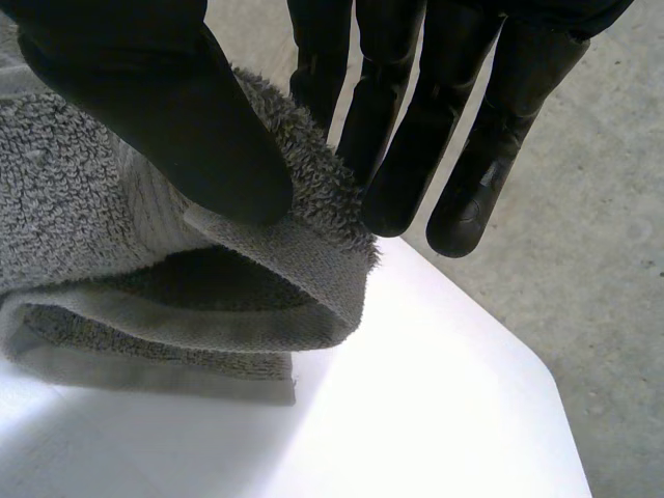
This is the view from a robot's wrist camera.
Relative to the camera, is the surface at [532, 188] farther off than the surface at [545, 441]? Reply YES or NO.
YES.
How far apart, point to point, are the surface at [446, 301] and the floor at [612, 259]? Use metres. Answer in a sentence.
Between the surface at [446, 301] and the floor at [612, 259], the distance is 0.252 meters.
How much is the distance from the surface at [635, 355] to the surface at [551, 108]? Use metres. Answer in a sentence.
A string stretched from the surface at [635, 355] to the surface at [551, 108] would measure 0.394 meters.
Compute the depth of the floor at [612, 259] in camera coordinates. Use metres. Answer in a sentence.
Along the camera's viewing axis, the floor at [612, 259] is 0.588 meters out.
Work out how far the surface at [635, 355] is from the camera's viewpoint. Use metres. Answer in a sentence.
Seen from the camera, the surface at [635, 355] lies at a depth of 0.616 meters.
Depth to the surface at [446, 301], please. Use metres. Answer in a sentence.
The depth of the surface at [446, 301] is 0.582 meters.
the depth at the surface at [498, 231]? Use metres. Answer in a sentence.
From the viewpoint of this photo, the surface at [498, 231] is 0.630 meters away.
